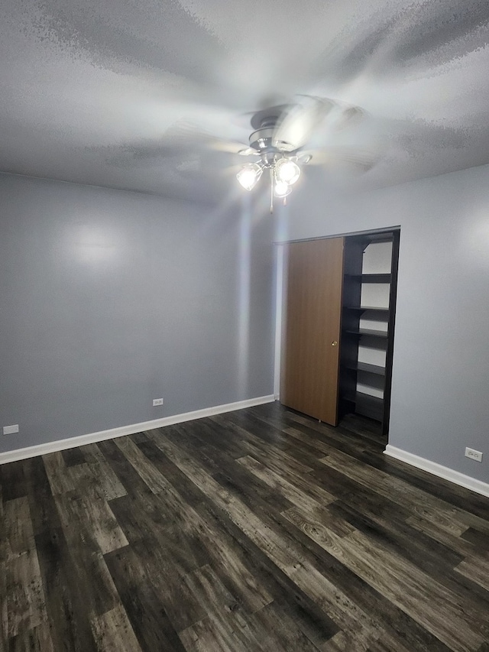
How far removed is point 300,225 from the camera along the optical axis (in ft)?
14.0

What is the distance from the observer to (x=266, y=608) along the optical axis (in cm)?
179

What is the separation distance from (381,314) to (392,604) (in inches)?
119

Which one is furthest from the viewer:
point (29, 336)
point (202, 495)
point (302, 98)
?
point (29, 336)

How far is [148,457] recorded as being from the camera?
331 centimetres

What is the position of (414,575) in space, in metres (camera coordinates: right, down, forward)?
(0.96, 1.40, 2.01)

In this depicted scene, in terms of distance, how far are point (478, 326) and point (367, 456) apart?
154cm

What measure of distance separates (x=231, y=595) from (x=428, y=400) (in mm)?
2256

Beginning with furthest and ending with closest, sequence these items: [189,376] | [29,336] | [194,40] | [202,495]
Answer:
[189,376] > [29,336] > [202,495] > [194,40]

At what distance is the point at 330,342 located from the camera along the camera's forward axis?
408cm

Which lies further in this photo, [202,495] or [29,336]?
[29,336]

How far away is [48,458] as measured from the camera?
3268 mm

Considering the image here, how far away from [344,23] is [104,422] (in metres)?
3.65

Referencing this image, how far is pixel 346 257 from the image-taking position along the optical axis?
12.9ft

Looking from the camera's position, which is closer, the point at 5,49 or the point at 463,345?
the point at 5,49

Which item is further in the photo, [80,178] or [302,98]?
[80,178]

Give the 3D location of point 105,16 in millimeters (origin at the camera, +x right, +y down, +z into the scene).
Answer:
(-478, -1067, 1230)

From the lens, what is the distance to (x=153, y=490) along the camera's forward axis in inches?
110

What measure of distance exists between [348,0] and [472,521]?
9.89ft

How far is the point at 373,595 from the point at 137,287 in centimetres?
317

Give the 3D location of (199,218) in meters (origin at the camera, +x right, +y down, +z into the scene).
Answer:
(-0.51, -1.23, 4.07)

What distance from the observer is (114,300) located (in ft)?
11.9

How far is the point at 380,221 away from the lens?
343 centimetres
